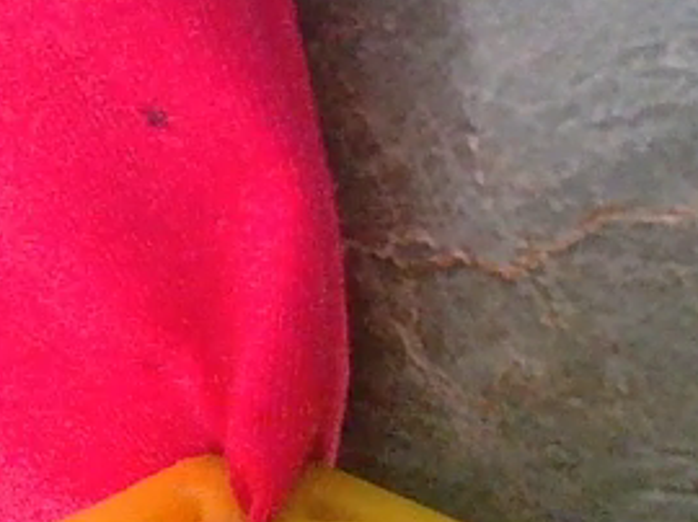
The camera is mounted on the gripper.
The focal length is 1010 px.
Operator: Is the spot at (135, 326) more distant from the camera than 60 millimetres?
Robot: yes
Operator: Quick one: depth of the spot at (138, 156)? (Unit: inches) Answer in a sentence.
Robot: Looking through the camera, the spot at (138, 156) is about 3.2 inches away.
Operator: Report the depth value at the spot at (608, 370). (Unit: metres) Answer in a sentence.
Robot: From where the picture was taken, the spot at (608, 370) is about 0.075 metres away.
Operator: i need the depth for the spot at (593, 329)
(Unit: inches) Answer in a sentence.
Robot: Looking through the camera, the spot at (593, 329) is about 2.9 inches away.
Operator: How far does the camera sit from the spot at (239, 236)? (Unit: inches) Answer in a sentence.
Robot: The depth of the spot at (239, 236) is 3.2 inches.
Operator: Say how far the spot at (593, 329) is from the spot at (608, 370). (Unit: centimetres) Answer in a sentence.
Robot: Taking depth into account, the spot at (593, 329) and the spot at (608, 370) are 0.3 centimetres apart.
